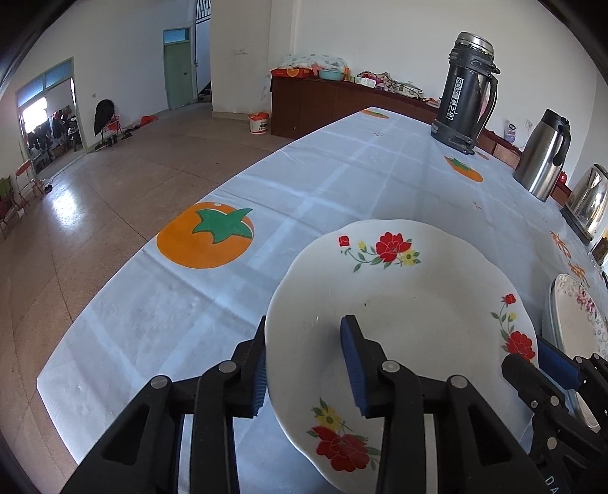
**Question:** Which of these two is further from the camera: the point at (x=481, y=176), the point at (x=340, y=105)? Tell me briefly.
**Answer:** The point at (x=340, y=105), I'd say.

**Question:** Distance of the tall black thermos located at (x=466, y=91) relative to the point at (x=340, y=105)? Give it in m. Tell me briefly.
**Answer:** Just about 1.976 meters.

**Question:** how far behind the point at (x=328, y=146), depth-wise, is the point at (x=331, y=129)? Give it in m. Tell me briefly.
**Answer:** By about 0.063 meters.

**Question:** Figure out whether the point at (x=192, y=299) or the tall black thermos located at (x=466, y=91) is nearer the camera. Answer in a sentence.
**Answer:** The point at (x=192, y=299) is nearer the lens.

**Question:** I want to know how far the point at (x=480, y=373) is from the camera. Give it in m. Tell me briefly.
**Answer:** Depth: 0.107 meters.

